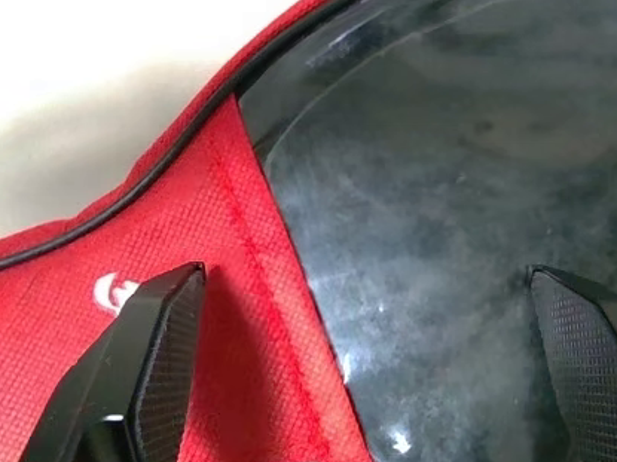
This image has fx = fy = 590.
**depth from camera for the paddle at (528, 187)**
14.8 cm

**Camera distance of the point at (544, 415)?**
13.3 cm

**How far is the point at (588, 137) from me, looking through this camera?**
14.5 cm

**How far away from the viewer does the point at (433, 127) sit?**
15.0 cm

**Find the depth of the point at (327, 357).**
14.6 cm

